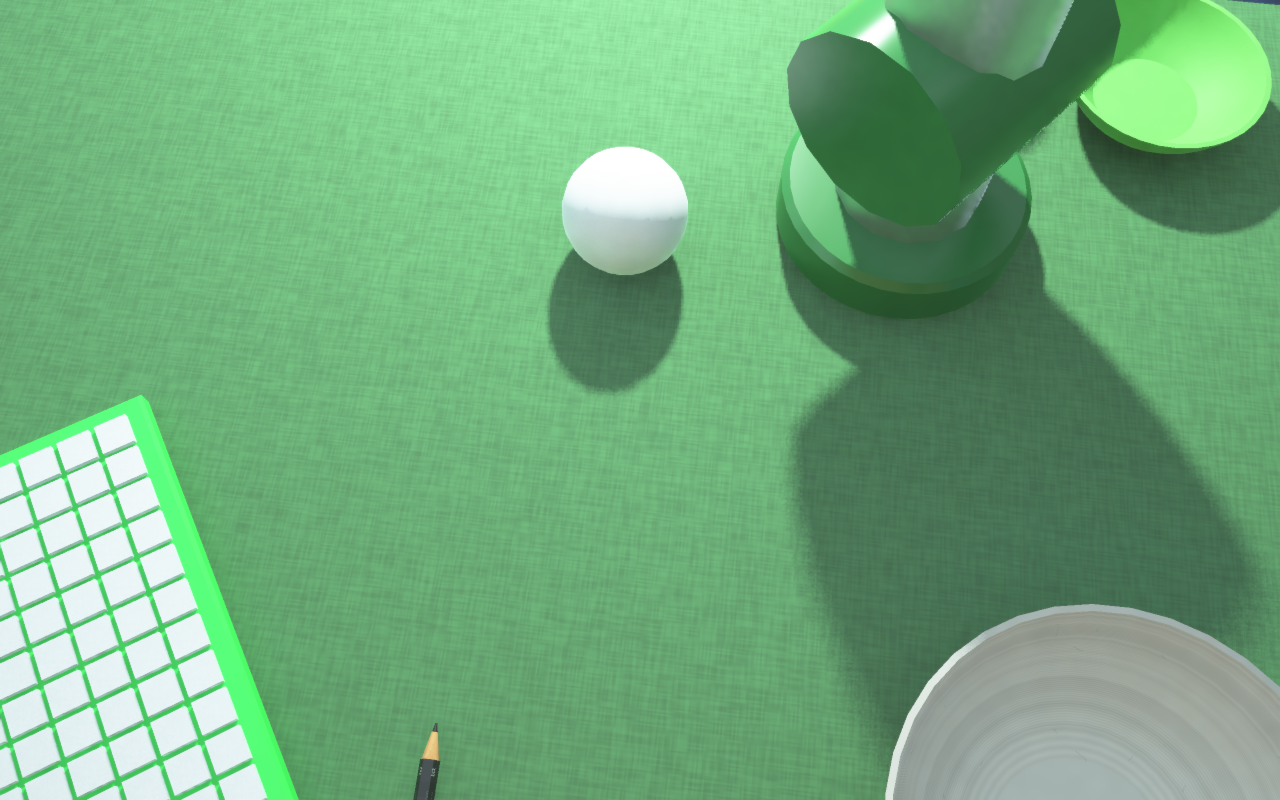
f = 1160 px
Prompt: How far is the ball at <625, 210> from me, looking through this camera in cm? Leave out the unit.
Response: 58.2

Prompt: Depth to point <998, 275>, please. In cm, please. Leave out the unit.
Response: 62.2

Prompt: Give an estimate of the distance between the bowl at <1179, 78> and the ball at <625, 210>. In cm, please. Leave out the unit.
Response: 35.7

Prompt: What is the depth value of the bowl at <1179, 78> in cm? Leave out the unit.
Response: 68.9

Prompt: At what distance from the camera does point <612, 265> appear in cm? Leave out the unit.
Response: 60.2

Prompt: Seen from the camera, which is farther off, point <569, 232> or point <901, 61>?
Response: point <569, 232>

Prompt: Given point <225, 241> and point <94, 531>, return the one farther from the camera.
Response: point <225, 241>

